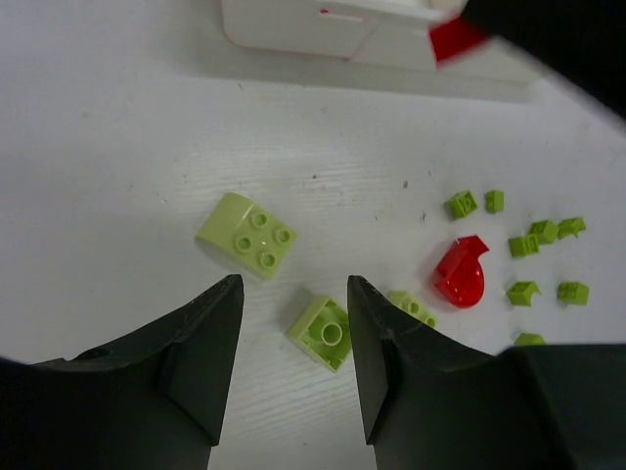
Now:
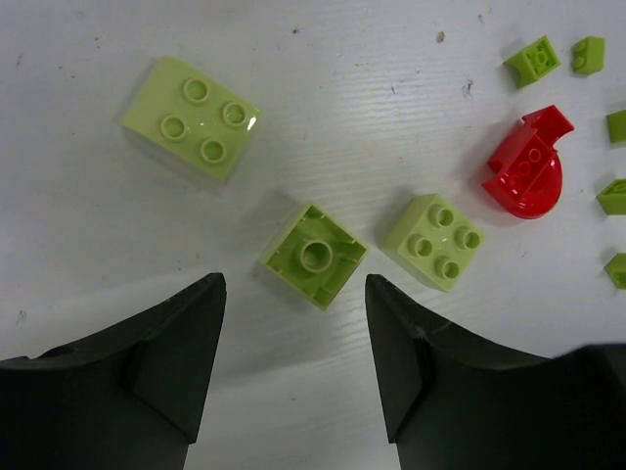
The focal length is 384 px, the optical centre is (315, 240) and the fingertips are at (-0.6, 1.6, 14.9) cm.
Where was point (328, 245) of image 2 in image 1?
[339, 326]
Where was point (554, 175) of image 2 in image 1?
[479, 279]
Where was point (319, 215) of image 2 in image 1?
[334, 306]
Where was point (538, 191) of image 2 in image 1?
[470, 289]
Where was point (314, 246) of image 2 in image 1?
[330, 327]
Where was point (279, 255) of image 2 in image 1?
[307, 332]
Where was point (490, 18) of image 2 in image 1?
[435, 173]
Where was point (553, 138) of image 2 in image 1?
[477, 255]
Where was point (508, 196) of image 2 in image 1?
[451, 293]
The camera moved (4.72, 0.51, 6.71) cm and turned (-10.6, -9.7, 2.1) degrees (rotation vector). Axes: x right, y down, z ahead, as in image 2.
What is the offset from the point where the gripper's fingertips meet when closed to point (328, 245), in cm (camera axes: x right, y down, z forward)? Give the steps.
In image 1: (339, 326)
Lens distortion: small
Corrected for the turn = (339, 326) rotated by (10.6, 9.7, -2.1) degrees = (406, 253)
Shift in x = 406 - 328 = 78 px
Pixels from centre = 406 - 315 = 91 px
Depth = (focal length × move right - pixels from centre × move ahead) / shift = (384 × 4.72 - 91 × 6.71) / 78 = (1812.48 - 610.61) / 78 = 1201.87 / 78 = 15.4 cm
Right of the camera = (x - centre x) × depth / focal length = (328 - 315) × 15.4 / 384 = 0.5 cm
Down from the camera = (y - centre y) × depth / focal length = (245 - 240) × 15.4 / 384 = 0.2 cm
From the fingertips = (right, down, depth) - fingertips = (0.5, 0.2, 15.4) - (-0.6, 1.6, 14.9) = (1.1, -1.4, 0.5) cm
Between the fingers? maybe
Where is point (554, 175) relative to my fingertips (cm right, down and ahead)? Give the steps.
In image 1: (479, 279)
Lens distortion: small
Corrected for the turn = (479, 279) rotated by (10.6, 9.7, -2.1) degrees = (563, 200)
Shift in y = 200 - 175 = 25 px
Pixels from centre = 200 - 240 = -40 px
Depth = (focal length × move down - pixels from centre × move ahead) / shift = (384 × 0.51 - (-40) × 6.71) / 25 = (195.84 - (-268.4)) / 25 = 464.24 / 25 = 18.6 cm
Right of the camera = (x - centre x) × depth / focal length = (554 - 315) × 18.6 / 384 = 11.6 cm
Down from the camera = (y - centre y) × depth / focal length = (175 - 240) × 18.6 / 384 = -3.1 cm
From the fingertips = (right, down, depth) - fingertips = (11.6, -3.1, 18.6) - (-0.6, 1.6, 14.9) = (12.2, -4.7, 3.7) cm
Between the fingers? no
